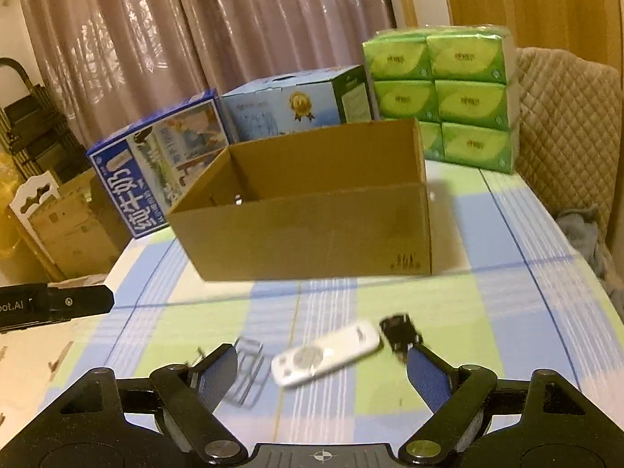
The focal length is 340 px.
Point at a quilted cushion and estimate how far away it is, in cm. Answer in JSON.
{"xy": [571, 97], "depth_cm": 54.4}
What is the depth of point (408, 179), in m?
0.537
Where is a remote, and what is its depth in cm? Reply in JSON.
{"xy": [296, 366], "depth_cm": 33.6}
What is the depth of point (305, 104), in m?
0.533
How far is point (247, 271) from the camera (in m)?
0.462
